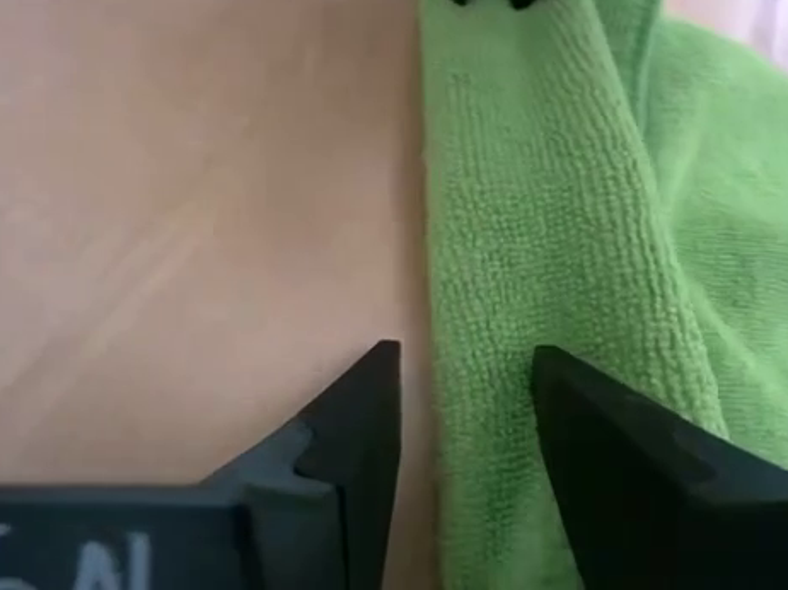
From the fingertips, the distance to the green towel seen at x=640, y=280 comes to 4 centimeters.
